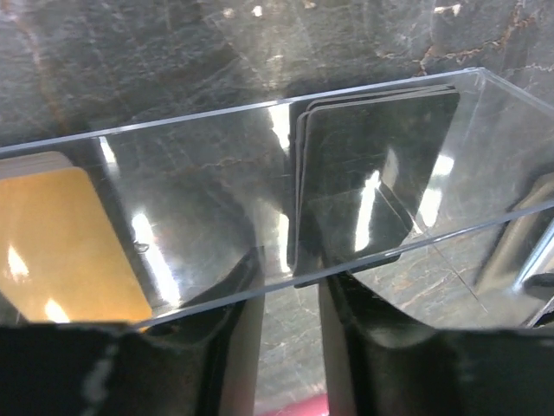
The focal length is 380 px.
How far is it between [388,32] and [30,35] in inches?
3.56

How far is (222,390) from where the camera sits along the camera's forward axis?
2.46 inches

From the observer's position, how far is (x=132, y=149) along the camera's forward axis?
10.8cm

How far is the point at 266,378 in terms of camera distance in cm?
24.5

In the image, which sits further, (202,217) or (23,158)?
(202,217)

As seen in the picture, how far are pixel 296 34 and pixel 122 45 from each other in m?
0.044

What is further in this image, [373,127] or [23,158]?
[373,127]

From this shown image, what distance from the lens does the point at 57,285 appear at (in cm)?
12.2

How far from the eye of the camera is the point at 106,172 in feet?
0.358

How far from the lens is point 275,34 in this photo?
0.099m

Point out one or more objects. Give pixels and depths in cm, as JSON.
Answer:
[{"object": "orange-gold card", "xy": [17, 243], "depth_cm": 11.0}, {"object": "tray", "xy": [183, 217], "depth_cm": 12.8}, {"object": "black card", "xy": [373, 173], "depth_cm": 13.6}]

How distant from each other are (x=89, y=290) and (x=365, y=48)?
0.118m

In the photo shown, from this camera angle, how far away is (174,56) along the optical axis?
0.096 metres

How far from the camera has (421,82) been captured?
0.122 metres

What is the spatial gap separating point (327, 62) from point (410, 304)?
7.12 inches

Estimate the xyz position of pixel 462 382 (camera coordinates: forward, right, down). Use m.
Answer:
(0.030, 0.016, 0.015)

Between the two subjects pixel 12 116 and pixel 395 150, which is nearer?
pixel 12 116

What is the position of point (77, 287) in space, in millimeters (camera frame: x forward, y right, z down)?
(126, -65, 26)
